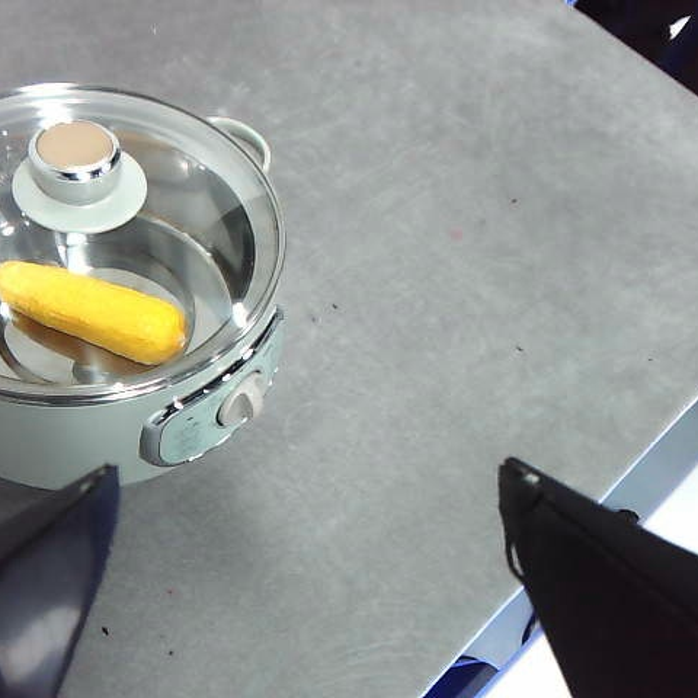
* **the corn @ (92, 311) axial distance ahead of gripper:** 285 millimeters
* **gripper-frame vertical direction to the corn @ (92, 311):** down
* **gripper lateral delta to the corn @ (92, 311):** 138 millimeters left
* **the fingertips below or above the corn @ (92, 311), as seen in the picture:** below
